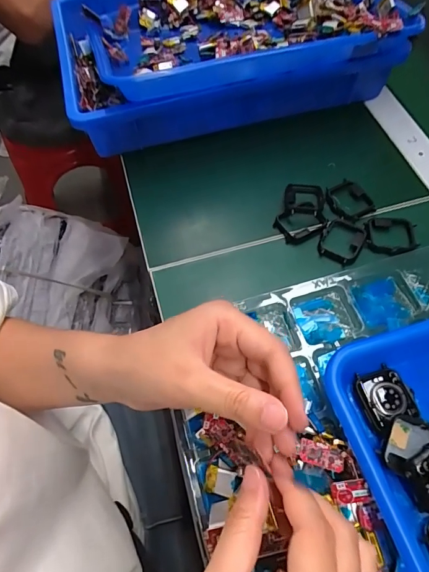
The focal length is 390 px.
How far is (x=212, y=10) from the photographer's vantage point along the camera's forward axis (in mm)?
501

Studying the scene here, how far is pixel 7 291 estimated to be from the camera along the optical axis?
35.0 centimetres

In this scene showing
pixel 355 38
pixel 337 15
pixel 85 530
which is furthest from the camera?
pixel 337 15

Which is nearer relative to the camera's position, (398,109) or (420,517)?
(420,517)

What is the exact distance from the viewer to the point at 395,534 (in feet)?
0.767

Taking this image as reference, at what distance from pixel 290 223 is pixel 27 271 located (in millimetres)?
570

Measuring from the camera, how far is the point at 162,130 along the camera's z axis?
0.432 metres

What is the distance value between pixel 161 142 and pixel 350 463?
1.238ft

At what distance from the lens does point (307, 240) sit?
368 millimetres

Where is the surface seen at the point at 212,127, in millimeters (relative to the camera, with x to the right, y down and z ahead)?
(-3, -181, 450)

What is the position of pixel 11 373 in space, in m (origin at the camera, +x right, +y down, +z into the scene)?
(-0.153, 0.066, 0.294)

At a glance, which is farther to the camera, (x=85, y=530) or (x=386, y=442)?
(x=85, y=530)

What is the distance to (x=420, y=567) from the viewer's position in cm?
22.6

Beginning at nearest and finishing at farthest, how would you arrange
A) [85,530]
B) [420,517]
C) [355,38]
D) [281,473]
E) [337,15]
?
[281,473]
[420,517]
[85,530]
[355,38]
[337,15]

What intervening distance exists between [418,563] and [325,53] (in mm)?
413

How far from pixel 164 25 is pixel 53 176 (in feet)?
2.304

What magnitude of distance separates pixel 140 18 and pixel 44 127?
51.7 cm

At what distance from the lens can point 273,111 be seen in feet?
1.446

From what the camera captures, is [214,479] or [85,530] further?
[85,530]

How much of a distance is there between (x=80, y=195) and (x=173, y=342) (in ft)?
4.217

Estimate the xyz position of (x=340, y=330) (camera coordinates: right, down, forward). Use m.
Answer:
(0.104, 0.037, 0.318)

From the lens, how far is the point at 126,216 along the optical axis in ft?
4.592

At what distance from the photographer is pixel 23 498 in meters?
0.236
